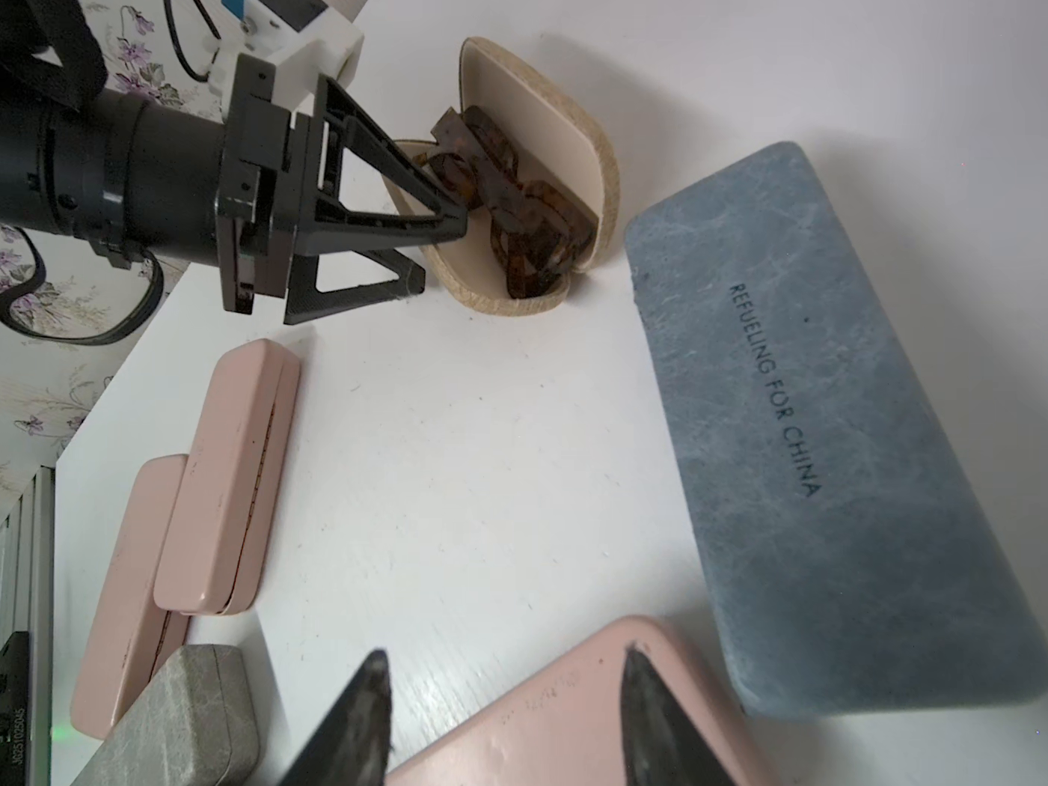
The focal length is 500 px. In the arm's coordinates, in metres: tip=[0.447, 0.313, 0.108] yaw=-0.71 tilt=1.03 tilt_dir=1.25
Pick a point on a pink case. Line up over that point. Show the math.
Pink case: at (208, 579)
Going straight down, the gripper lands at: (649, 670)
Offset right in the image ~ -0.240 m
Offset up in the image ~ 0.039 m
Image right, in the arm's axes = (cos(yaw), sin(yaw)) = (cos(-0.71), sin(-0.71)) = (0.758, -0.652)
Image up, in the arm's axes = (-sin(yaw), cos(yaw)) = (0.652, 0.758)
Move = offset right * image right + offset up * image up = -0.240 * (0.758, -0.652) + 0.039 * (0.652, 0.758) = (-0.156, 0.186) m
Goal = tip + move = (0.447, 0.313) + (-0.156, 0.186) = (0.291, 0.499) m
Length of the move = sqrt((-0.156)**2 + 0.186**2) = 0.243 m
Lined up to begin with (within 0.02 m)? 0.243 >= 0.02, so no
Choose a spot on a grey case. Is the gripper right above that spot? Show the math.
Grey case: at (871, 610)
Going straight down, the gripper lands at: (649, 670)
Offset right in the image ~ 0.064 m
Offset up in the image ~ 0.014 m
Image right, in the arm's axes = (cos(yaw), sin(yaw)) = (cos(-0.71), sin(-0.71)) = (0.758, -0.652)
Image up, in the arm's axes = (-sin(yaw), cos(yaw)) = (0.652, 0.758)
Move = offset right * image right + offset up * image up = 0.064 * (0.758, -0.652) + 0.014 * (0.652, 0.758) = (0.058, -0.031) m
Goal = tip + move = (0.447, 0.313) + (0.058, -0.031) = (0.505, 0.282) m
Length of the move = sqrt(0.058**2 + (-0.031)**2) = 0.066 m
Lined up (within 0.02 m)? 0.066 >= 0.02, so no
